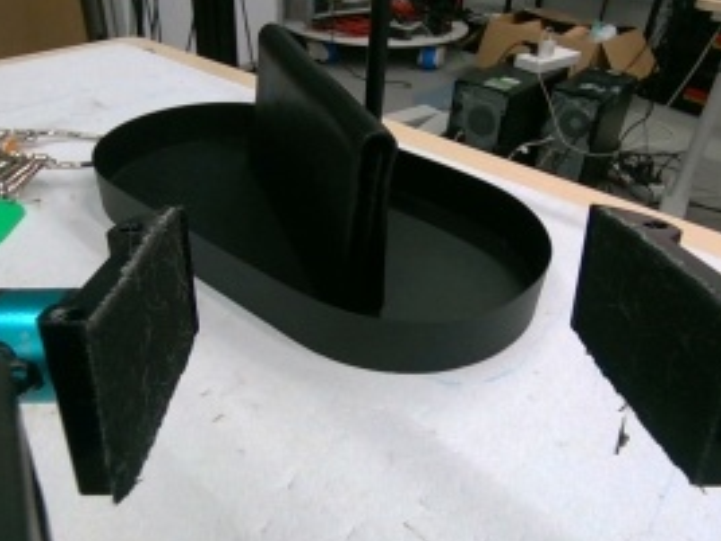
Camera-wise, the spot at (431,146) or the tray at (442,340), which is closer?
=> The tray at (442,340).
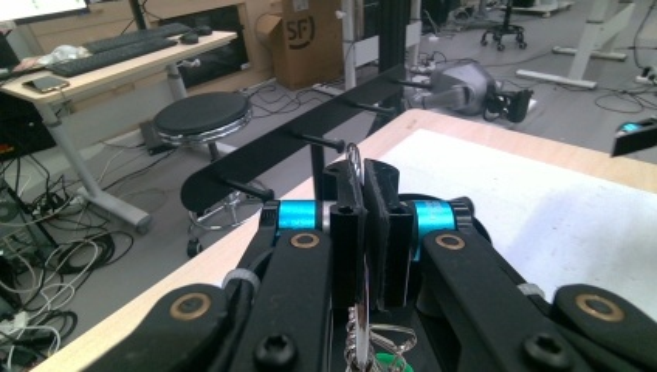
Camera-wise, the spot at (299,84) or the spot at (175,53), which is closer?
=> The spot at (175,53).
